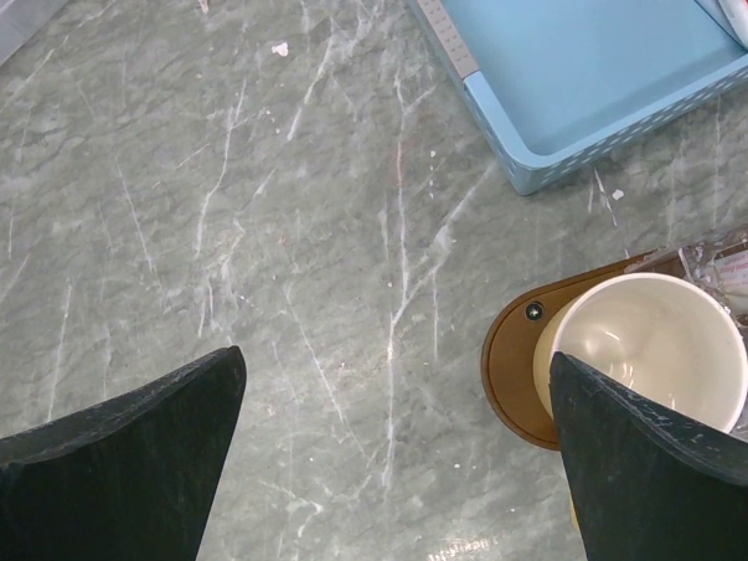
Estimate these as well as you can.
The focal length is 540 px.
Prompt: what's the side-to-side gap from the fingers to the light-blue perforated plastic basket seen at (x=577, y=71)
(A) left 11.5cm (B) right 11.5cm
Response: B

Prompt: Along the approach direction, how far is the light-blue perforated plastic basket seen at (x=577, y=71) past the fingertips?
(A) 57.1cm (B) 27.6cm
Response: B

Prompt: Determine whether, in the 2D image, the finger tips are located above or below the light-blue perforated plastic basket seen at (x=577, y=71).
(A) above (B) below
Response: B

